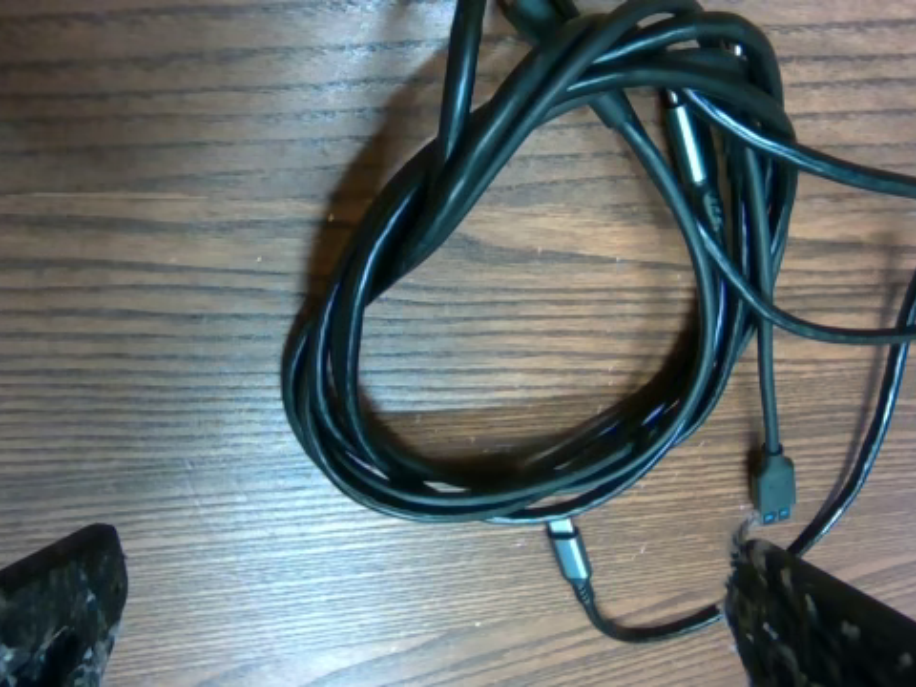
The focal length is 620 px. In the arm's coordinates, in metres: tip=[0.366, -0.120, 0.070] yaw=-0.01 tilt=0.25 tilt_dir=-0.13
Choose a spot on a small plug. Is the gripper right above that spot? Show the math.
Small plug: pixel (773, 493)
Where the gripper would land: (366, 365)
Gap right in the image ≈ 0.148 m
Gap up in the image ≈ -0.078 m
Image right, in the arm's axes = (cos(yaw), sin(yaw)) = (cos(-0.01), sin(-0.01)) = (1.000, -0.010)
Image up, in the arm's axes = (-sin(yaw), cos(yaw)) = (0.010, 1.000)
Move = gap right × image right + gap up × image up = 0.148 × (1.000, -0.010) + (-0.078) × (0.010, 1.000) = (0.147, -0.079) m
Goal = tip + move = (0.366, -0.120) + (0.147, -0.079) = (0.513, -0.199) m
Distance to move = √(0.147² + (-0.079)²) = 0.167 m
Lined up (within 0.02 m)? 0.167 ≥ 0.02, so no
